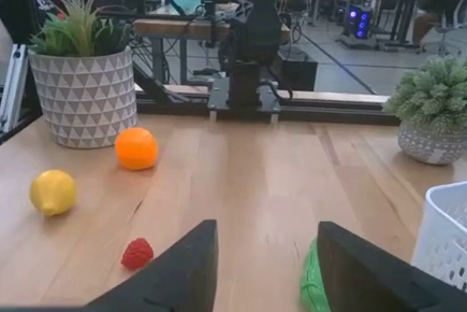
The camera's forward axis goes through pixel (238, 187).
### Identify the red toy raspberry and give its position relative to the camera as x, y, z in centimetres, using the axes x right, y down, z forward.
-8.4, 6.1, 29.7

